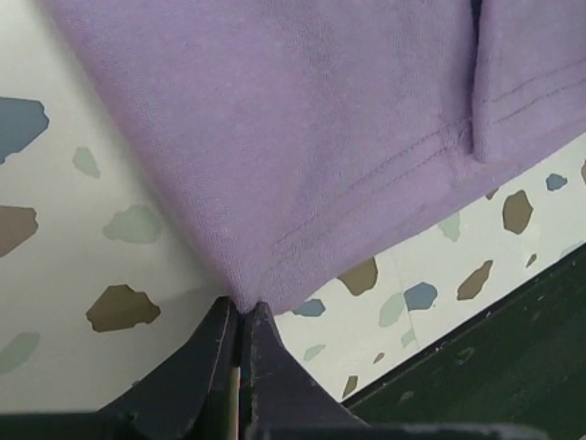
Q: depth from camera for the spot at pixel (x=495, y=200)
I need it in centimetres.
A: about 19.4 centimetres
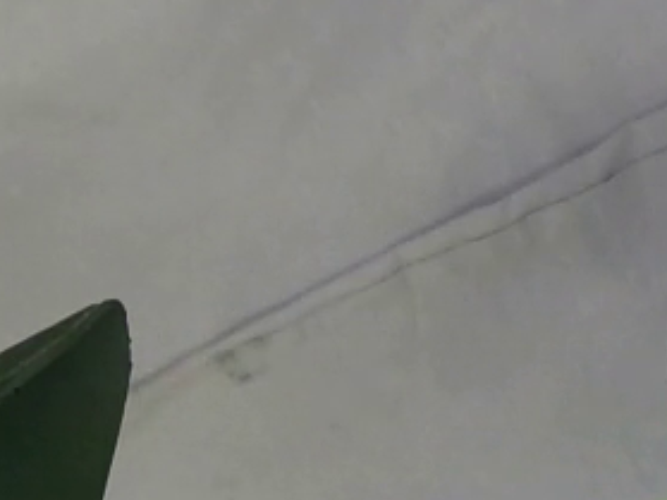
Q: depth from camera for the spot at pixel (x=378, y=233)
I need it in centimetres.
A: about 28.0 centimetres
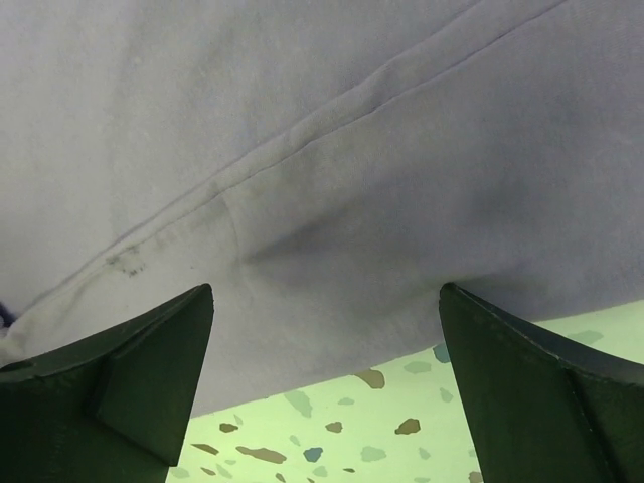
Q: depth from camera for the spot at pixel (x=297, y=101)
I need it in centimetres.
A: about 13.2 centimetres
